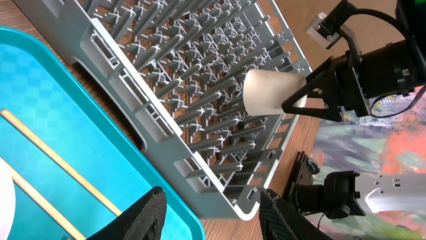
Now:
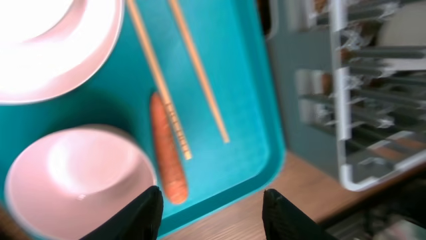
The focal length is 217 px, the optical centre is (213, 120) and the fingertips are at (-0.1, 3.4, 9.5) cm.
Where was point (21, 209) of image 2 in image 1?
out of view
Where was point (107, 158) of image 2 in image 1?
out of view
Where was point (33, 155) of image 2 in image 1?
out of view
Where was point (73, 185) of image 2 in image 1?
out of view
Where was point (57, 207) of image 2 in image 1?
out of view
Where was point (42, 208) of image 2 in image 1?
out of view
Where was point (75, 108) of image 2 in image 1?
out of view
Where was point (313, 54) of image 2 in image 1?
[176, 150]
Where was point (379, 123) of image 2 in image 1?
[238, 168]
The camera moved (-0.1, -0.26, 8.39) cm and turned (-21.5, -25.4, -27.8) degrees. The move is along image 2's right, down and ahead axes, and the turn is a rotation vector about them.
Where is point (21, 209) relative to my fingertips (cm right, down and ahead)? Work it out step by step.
Same point in image 1: out of view, so can't triangulate
Estimated depth ~ 18.8 cm
Right of the camera ~ -16.8 cm
Down from the camera ~ 7.7 cm
From the fingertips = (right, down, depth) - fingertips = (-16.8, 7.7, 18.8) - (-0.1, 3.4, 9.5) = (-16.7, 4.3, 9.3) cm
Between the fingers? no
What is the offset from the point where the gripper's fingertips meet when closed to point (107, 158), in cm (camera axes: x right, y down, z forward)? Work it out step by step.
Same point in image 1: out of view, so can't triangulate
Estimated depth ~ 22.4 cm
Right of the camera = (x - centre x) * depth / focal length = (107 - 213) * 22.4 / 217 = -10.9 cm
Down from the camera = (y - centre y) * depth / focal length = (158 - 120) * 22.4 / 217 = 3.9 cm
From the fingertips = (right, down, depth) - fingertips = (-10.9, 3.9, 22.4) - (-0.1, 3.4, 9.5) = (-10.8, 0.5, 12.9) cm
Between the fingers? no
